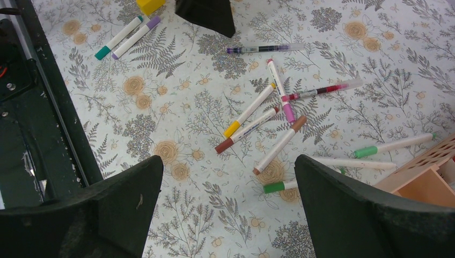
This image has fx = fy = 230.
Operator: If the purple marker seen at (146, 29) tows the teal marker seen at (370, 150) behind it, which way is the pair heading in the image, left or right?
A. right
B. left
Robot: B
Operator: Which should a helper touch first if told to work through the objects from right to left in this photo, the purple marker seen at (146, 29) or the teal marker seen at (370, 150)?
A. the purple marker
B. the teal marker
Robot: B
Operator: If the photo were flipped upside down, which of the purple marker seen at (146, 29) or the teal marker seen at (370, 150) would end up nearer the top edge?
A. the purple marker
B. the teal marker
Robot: B
